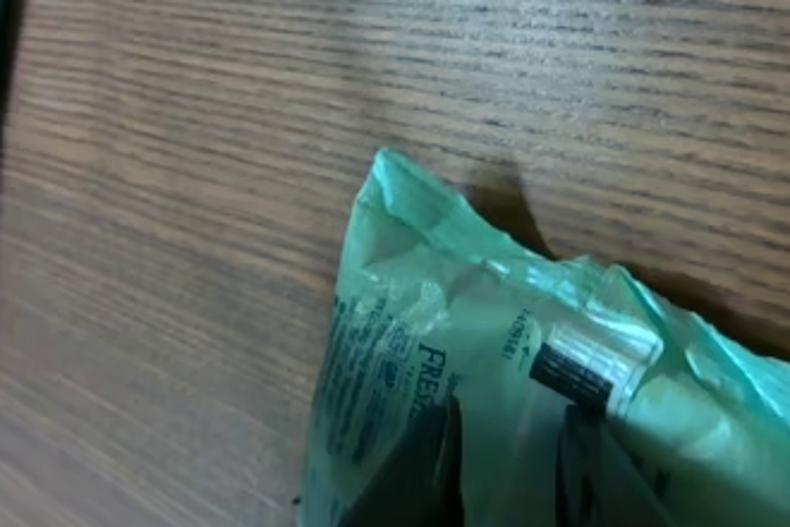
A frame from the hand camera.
<question>Does the package at (781, 453) lie on the left-hand or right-hand side of the gripper?</question>
<answer>right</answer>
